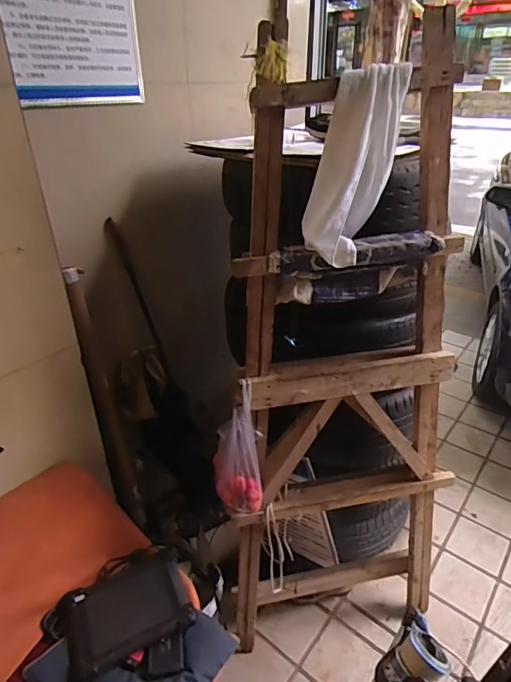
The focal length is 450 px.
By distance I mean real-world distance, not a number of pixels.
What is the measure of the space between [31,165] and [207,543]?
1287mm

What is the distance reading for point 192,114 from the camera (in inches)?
55.81

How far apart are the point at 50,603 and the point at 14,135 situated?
45.19 inches

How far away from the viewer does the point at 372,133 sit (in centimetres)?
96.0

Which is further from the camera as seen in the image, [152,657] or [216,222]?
[216,222]

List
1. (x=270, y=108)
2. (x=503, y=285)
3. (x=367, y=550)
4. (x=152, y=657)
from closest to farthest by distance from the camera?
1. (x=270, y=108)
2. (x=152, y=657)
3. (x=367, y=550)
4. (x=503, y=285)

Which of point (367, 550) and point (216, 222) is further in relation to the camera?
point (367, 550)

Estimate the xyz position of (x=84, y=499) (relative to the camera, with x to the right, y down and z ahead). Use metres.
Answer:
(-0.457, 0.423, 1.209)

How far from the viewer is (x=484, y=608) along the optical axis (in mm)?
1622

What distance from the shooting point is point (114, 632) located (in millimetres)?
1138

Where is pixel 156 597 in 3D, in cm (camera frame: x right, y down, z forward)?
(-26.3, 67.6, 120.1)

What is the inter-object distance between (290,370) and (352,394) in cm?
17.6

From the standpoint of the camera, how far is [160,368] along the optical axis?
153.0 cm

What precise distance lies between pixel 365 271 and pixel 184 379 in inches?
32.29

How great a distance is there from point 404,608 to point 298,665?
0.418 meters

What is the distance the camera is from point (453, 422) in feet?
8.390

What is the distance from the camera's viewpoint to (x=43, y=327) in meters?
1.102

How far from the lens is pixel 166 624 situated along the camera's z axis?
116.8 cm

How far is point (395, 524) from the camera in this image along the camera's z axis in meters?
1.781

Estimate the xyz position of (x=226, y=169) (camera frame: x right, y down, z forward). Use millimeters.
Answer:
(-88, -518, 1362)

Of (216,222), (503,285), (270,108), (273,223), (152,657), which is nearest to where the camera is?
(270,108)

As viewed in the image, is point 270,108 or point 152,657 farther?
point 152,657

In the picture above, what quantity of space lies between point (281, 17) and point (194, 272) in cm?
93.8
